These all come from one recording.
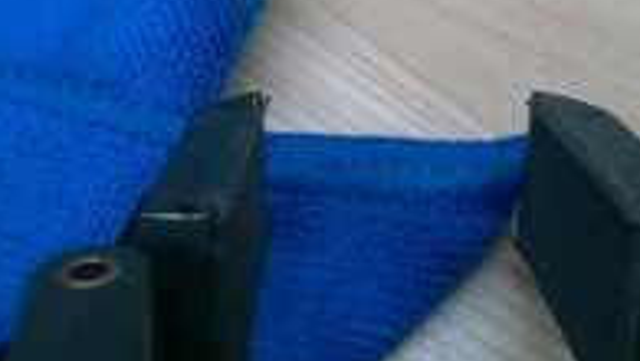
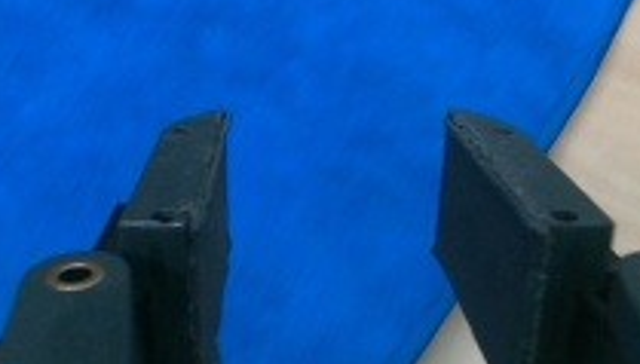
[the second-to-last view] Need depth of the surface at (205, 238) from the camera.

Roughly 0.070 m.

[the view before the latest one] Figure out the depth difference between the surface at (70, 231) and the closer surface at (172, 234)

Roughly 0.029 m.

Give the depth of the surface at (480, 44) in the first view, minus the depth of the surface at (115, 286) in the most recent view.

0.065 m.

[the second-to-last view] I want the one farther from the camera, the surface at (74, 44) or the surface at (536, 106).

The surface at (74, 44).

